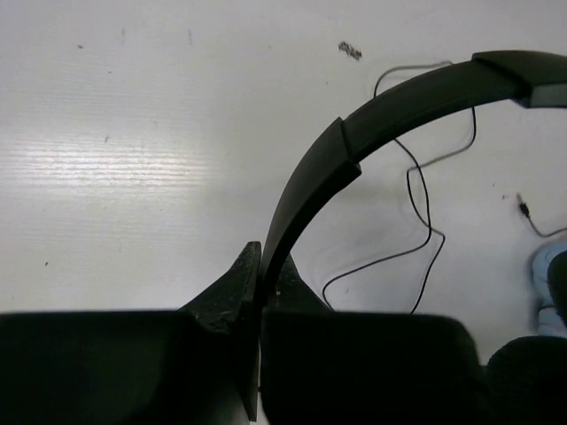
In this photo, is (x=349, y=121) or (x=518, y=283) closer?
(x=349, y=121)

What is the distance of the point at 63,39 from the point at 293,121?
0.780ft

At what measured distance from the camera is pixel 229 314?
78 millimetres

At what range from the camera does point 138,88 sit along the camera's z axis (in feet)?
1.139

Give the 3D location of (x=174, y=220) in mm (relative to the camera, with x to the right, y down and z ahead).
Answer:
(-114, 4, 364)

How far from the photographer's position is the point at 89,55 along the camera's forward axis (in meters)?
0.335

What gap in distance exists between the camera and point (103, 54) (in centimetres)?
33.8

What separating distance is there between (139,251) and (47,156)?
0.127 metres

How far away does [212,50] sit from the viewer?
14.15 inches

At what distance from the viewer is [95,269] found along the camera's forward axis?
35.1 centimetres

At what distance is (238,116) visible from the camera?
370 millimetres

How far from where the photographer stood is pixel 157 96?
351mm

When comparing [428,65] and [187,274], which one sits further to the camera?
[428,65]

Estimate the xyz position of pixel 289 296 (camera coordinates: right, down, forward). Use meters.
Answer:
(0.001, 0.021, 0.091)

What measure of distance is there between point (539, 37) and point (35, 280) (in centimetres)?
65.1

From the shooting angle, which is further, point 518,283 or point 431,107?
point 518,283

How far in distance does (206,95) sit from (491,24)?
360 millimetres

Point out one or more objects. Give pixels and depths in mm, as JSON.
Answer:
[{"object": "headband", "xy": [354, 142], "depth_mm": 79}]
